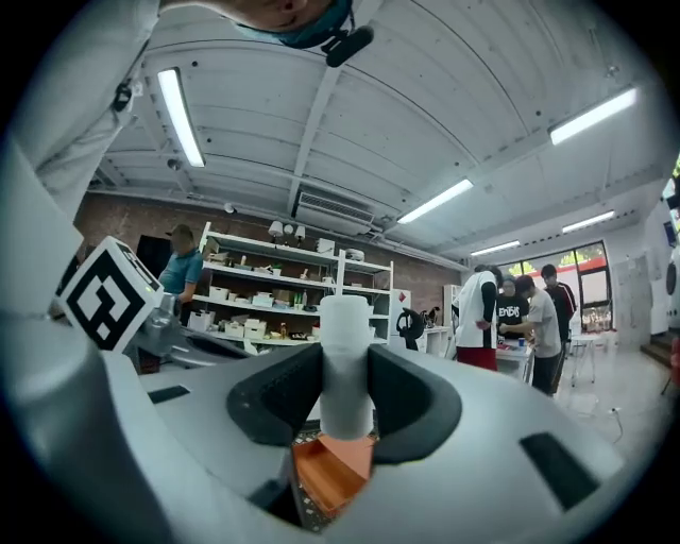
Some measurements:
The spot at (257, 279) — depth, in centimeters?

238.5

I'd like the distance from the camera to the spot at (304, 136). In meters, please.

1.291

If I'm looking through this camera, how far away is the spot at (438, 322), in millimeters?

3884

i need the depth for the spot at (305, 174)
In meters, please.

2.094

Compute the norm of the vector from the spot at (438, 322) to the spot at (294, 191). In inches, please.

179.4

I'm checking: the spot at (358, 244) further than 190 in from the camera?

No.

